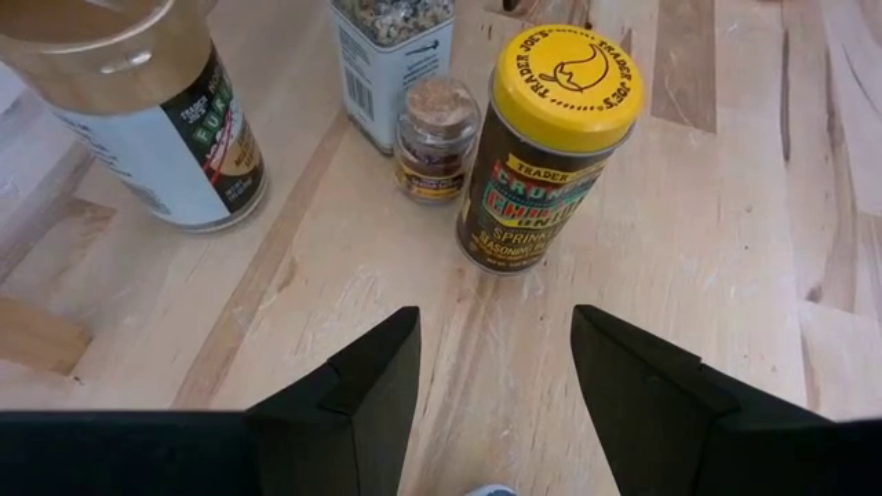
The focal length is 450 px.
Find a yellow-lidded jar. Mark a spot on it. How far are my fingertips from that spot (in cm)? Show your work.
Where the fingertips would meet: at (485, 331), depth ≈ 11.0 cm
Yellow-lidded jar: at (565, 80), depth ≈ 14.0 cm
Forward = object depth − fingertip depth = 14.0 − 11.0 = 3.0 cm
Right of the fingertips ≈ 2.8 cm
Down from the fingertips ≈ -7.4 cm
Straight-line distance = √(forward² + right² + down²) = √(3.0² + 2.8² + (-7.4)²) = 8.5 cm
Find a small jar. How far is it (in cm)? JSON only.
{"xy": [438, 119], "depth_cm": 19.9}
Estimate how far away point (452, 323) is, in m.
0.216
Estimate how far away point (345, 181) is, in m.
0.245
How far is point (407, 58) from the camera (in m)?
0.199
